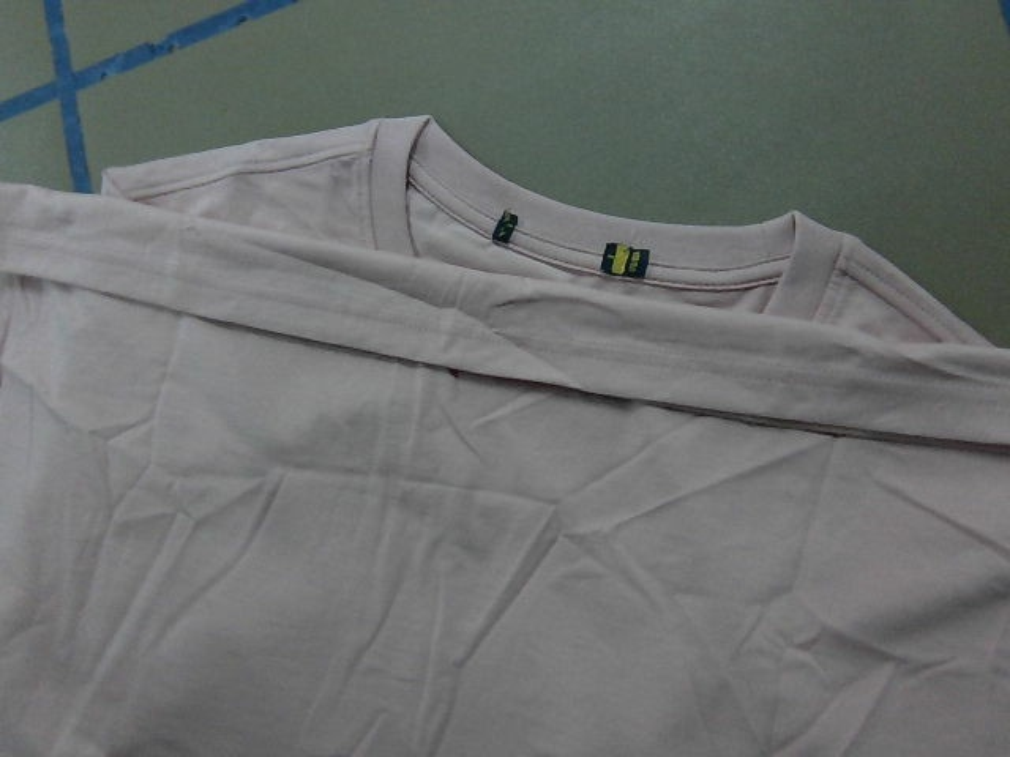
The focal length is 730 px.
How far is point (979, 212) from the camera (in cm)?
25.5
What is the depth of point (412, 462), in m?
0.289
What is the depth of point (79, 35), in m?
0.347
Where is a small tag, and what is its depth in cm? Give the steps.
Pixel: (622, 259)
Edges: (603, 257), (647, 263)
Apparent size = sqrt((647 - 603)**2 + (263 - 257)**2) = 44 px
True size ~ 1.7 cm
Depth = focal length * true size / apparent size = 730 * 1.7 / 44 = 28.2 cm
